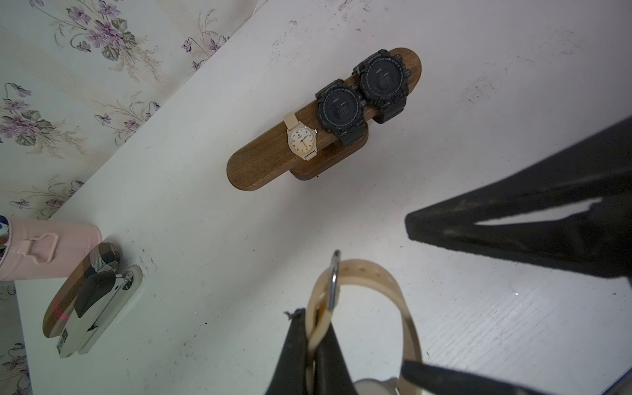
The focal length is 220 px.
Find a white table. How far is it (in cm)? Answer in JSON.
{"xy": [205, 222], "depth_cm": 36.6}
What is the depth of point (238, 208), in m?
0.36
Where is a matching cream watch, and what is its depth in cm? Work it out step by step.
Location: (302, 140)
Opposite edges: (287, 139), (316, 133)
Size in pixels = √((316 - 287)² + (139 - 133)²) = 30 px
True size ≈ 3.3 cm
Depth = focal length · true size / size in pixels = 220 · 3.3 / 30 = 24.2 cm
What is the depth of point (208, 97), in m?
0.43
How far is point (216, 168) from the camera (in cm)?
38.6
